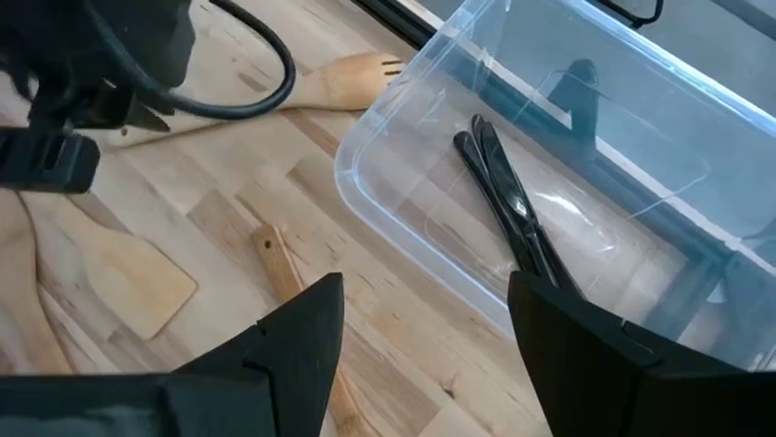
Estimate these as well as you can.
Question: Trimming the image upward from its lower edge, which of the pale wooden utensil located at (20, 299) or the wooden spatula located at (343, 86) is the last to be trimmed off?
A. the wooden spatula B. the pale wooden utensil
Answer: A. the wooden spatula

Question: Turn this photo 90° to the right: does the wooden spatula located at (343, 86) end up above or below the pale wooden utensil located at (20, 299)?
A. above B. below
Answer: B. below

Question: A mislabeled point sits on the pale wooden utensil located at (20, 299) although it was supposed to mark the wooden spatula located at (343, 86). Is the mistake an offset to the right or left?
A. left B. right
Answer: A. left

